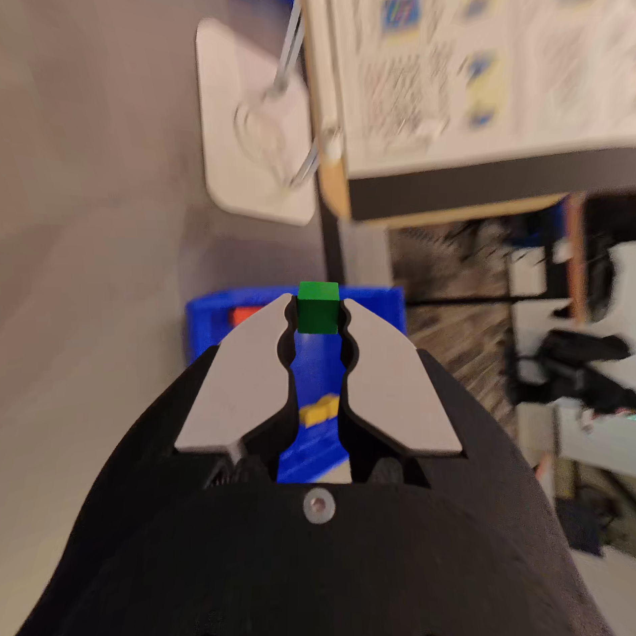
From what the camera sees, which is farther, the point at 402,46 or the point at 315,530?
the point at 402,46

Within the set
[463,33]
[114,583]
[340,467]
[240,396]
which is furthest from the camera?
[340,467]

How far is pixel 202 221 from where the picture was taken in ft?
1.06

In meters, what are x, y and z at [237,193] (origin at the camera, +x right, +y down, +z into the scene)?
(-0.106, -0.161, 0.349)

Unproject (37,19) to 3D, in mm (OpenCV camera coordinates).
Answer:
(-244, -259, 233)

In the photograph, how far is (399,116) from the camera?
0.23 m

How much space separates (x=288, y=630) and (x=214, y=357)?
0.07m

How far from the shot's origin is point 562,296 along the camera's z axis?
124.2cm

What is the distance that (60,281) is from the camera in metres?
0.24

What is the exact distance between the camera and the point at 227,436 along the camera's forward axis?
6.6cm

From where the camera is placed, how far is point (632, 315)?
9.999 ft

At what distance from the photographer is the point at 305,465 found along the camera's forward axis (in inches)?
12.80

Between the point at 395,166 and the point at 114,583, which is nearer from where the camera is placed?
the point at 114,583

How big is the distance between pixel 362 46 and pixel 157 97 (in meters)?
0.22

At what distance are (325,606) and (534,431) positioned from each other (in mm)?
5758

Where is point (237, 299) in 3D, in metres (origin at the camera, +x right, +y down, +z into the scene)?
(-0.078, -0.018, 0.259)

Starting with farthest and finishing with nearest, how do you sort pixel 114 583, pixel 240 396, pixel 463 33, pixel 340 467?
pixel 340 467 → pixel 463 33 → pixel 240 396 → pixel 114 583

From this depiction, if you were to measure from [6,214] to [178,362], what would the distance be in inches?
7.32

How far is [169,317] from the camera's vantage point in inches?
11.74

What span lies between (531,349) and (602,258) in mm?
3228

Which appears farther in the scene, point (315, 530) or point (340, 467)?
point (340, 467)

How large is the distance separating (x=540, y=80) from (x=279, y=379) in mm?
324

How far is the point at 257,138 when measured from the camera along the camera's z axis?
363 mm
